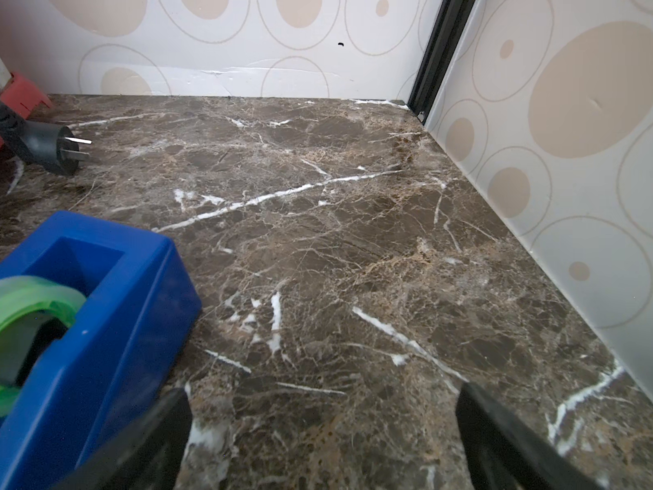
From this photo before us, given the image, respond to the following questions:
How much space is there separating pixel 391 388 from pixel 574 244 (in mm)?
255

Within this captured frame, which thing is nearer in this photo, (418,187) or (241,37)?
(418,187)

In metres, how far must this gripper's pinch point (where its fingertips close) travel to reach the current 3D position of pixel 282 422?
0.067

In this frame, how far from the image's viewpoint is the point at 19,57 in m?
0.311

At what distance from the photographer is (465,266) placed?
233mm

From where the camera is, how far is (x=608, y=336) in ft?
0.853

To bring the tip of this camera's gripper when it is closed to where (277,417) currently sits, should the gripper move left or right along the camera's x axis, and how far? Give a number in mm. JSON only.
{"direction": "left", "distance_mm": 25}

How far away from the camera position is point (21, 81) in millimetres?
240

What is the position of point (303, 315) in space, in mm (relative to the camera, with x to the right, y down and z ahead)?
(-16, 44, 185)

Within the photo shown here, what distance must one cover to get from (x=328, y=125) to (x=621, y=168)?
0.932 feet

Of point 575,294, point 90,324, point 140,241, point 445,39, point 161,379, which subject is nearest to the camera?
point 90,324

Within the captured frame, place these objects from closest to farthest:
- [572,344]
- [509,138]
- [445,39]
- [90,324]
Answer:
1. [90,324]
2. [572,344]
3. [509,138]
4. [445,39]

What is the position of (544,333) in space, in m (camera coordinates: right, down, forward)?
(0.160, 0.060, 0.204)

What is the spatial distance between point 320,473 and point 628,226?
30.8 centimetres

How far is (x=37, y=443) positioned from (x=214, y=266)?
12.2 centimetres

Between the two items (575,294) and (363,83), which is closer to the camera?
(575,294)

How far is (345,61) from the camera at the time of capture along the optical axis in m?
0.400

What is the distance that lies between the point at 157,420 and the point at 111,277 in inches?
2.37

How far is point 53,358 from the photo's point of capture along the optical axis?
89 millimetres

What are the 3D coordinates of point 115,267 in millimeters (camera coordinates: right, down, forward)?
(-87, 9, 112)

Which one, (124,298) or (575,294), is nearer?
(124,298)

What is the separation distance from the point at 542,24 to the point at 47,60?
558mm

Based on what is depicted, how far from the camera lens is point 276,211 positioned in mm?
240

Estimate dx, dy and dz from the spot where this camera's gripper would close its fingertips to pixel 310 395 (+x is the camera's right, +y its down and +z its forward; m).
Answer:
(-0.008, 0.029, 0.060)

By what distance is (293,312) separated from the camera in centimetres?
18.4

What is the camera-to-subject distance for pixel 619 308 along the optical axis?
0.820 ft

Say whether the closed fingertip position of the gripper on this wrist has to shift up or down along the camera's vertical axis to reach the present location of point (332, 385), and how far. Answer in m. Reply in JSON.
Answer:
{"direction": "down", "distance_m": 0.026}
